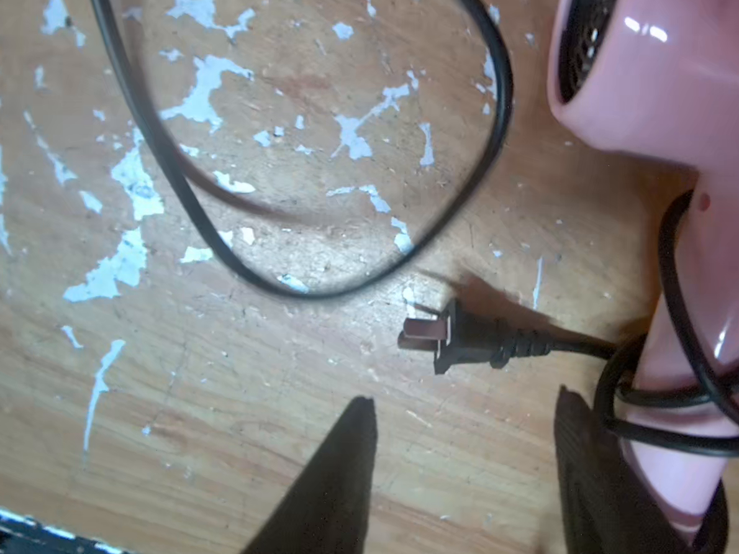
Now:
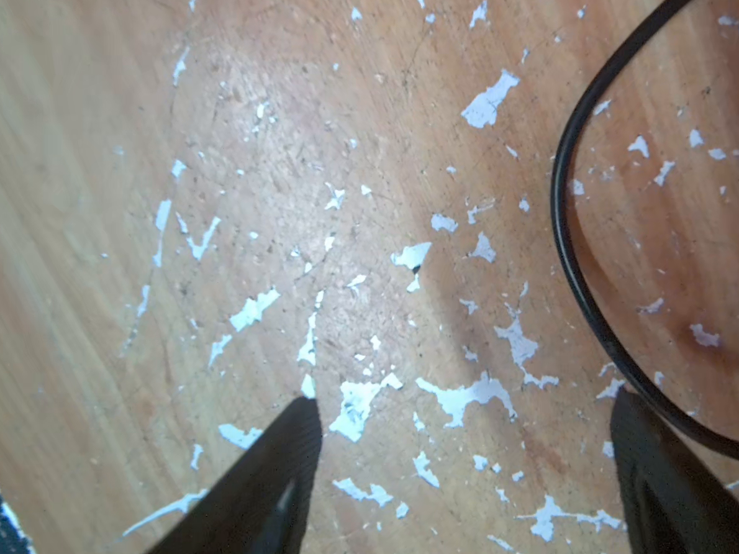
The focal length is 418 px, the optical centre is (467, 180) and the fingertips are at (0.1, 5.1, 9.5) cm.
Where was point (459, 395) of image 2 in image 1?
[196, 97]
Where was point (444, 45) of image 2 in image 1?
out of view
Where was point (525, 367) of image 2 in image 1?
[218, 24]
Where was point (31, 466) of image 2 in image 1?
out of view
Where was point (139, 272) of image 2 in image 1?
out of view
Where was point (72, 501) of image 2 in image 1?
[28, 458]
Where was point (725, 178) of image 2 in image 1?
out of view
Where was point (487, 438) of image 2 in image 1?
[249, 113]
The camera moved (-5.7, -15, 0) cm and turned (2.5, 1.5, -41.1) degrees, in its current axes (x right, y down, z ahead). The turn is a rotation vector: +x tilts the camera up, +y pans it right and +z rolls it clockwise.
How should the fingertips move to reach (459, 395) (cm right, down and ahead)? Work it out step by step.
Same point in image 1: (196, 97)
Lens distortion: small
Corrected for the turn = (196, 97) rotated by (-2.5, -1.5, 41.1) degrees = (302, -47)
Shift in y = -47 - 395 = -442 px
Pixels from centre = -47 - 180 = -227 px
Depth = (focal length * move down - pixels from centre * move ahead) / shift = (418 * (-15) - (-227) * 0) / (-442) = (-6270 - 0) / (-442) = -6270 / (-442) = 14.2 cm
Right of the camera ~ -0.3 cm
Down from the camera ~ 6.8 cm
From the fingertips = (right, down, depth) - fingertips = (-0.3, 6.8, 14.2) - (0.1, 5.1, 9.5) = (-0.4, 1.7, 4.7) cm
If I closed now, would that point be between the fingertips? no
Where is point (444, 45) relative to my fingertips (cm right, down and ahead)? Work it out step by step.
Same point in image 1: out of view, so can't triangulate
Estimated depth ~ 13.1 cm
Right of the camera ~ -0.7 cm
Down from the camera ~ -4.0 cm
From the fingertips = (right, down, depth) - fingertips = (-0.7, -4.0, 13.1) - (0.1, 5.1, 9.5) = (-0.8, -9.1, 3.6) cm
If I closed now, would that point be between the fingertips? no
